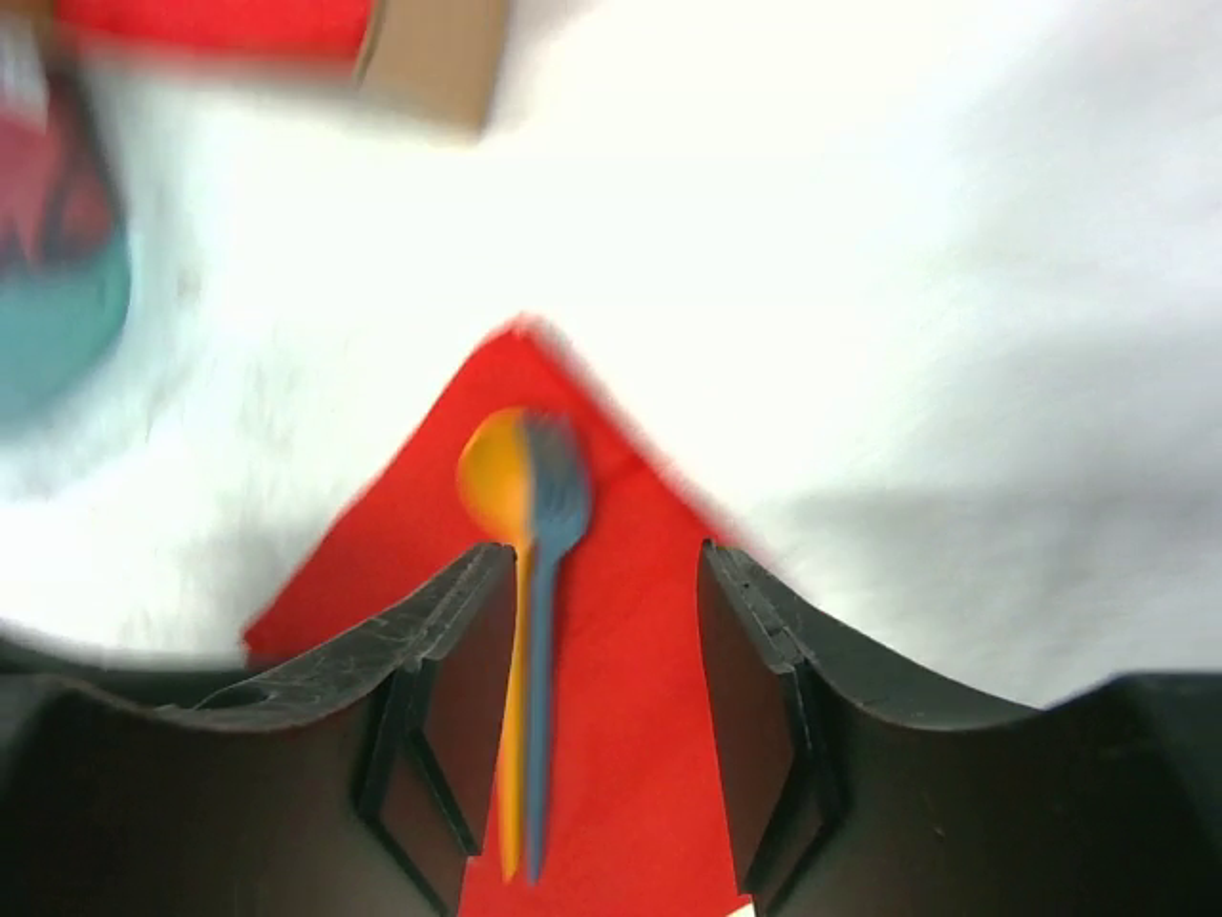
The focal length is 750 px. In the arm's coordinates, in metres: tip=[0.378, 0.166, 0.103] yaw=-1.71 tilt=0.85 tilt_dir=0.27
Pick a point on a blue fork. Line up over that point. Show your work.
Blue fork: pixel (562, 482)
Spot straight below the gripper: (727, 484)
Gap right in the image ≈ -0.052 m
Gap up in the image ≈ 0.000 m
Image right, in the arm's axes = (cos(yaw), sin(yaw)) = (cos(-1.71), sin(-1.71)) = (-0.139, -0.990)
Image up, in the arm's axes = (-sin(yaw), cos(yaw)) = (0.990, -0.139)
Move = gap right × image right + gap up × image up = -0.052 × (-0.139, -0.990) + 0.000 × (0.990, -0.139) = (0.007, 0.051) m
New position = tip + move = (0.378, 0.166) + (0.007, 0.051) = (0.385, 0.217) m
Length of the move = √(0.007² + 0.051²) = 0.051 m
Lined up before the move (within 0.02 m)? 0.051 ≥ 0.02, so no
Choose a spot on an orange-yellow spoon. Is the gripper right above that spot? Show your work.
Orange-yellow spoon: pixel (493, 467)
Spot straight below the gripper: (727, 484)
Gap right in the image ≈ -0.079 m
Gap up in the image ≈ 0.003 m
Image right, in the arm's axes = (cos(yaw), sin(yaw)) = (cos(-1.71), sin(-1.71)) = (-0.139, -0.990)
Image up, in the arm's axes = (-sin(yaw), cos(yaw)) = (0.990, -0.139)
Move = gap right × image right + gap up × image up = -0.079 × (-0.139, -0.990) + 0.003 × (0.990, -0.139) = (0.014, 0.078) m
New position = tip + move = (0.378, 0.166) + (0.014, 0.078) = (0.392, 0.244) m
Length of the move = √(0.014² + 0.078²) = 0.079 m
Lined up (within 0.02 m)? 0.079 ≥ 0.02, so no
